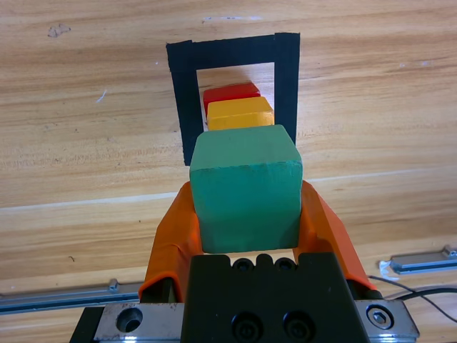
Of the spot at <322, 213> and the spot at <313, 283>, the spot at <313, 283> is higher.
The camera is 23.6 centimetres above the table.
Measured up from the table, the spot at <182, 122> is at 0.0 centimetres.
